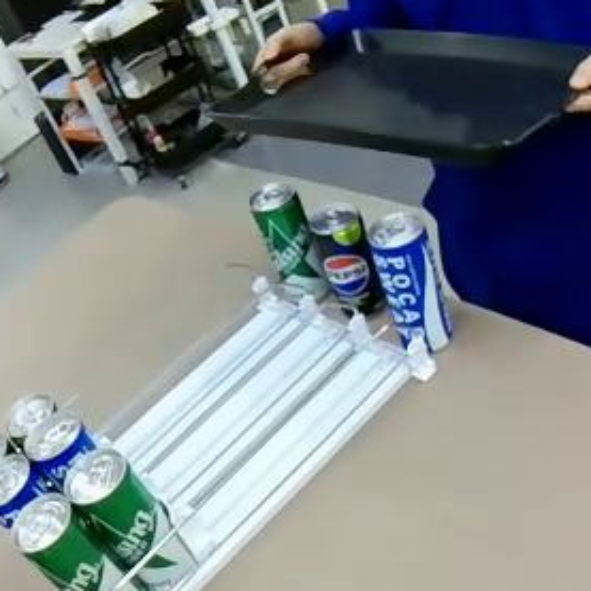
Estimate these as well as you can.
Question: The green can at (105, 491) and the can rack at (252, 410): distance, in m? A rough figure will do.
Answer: 0.24 m

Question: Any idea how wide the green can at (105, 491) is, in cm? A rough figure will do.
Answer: 5 cm

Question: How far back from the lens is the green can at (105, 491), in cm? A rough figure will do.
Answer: 54 cm

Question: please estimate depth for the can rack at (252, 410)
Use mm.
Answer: 748 mm

